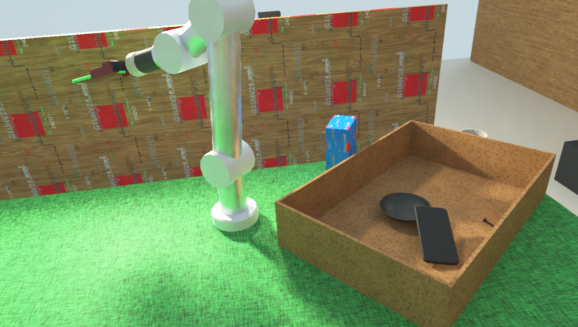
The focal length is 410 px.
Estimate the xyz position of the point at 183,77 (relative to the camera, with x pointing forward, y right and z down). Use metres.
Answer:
(1.447, -0.375, -0.305)

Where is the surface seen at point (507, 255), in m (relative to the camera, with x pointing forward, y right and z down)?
(0.886, 0.473, 0.198)

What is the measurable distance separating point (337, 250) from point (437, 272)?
22.0 cm

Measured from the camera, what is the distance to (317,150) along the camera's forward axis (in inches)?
65.41

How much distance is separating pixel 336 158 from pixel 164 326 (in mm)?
606

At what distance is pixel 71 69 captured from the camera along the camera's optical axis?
4.520ft

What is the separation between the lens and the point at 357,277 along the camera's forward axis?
31.57 inches

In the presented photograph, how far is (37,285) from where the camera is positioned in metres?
0.885

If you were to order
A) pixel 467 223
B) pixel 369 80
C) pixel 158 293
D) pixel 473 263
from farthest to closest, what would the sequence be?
1. pixel 369 80
2. pixel 467 223
3. pixel 158 293
4. pixel 473 263

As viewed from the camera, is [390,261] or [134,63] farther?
[134,63]

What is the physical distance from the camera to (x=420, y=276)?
0.687 meters

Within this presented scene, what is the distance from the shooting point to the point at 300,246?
2.938ft

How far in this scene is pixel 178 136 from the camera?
1543mm

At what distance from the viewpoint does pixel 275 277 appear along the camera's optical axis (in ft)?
2.836

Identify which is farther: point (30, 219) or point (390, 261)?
point (30, 219)

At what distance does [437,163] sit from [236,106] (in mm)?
690

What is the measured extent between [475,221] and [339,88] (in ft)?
2.474
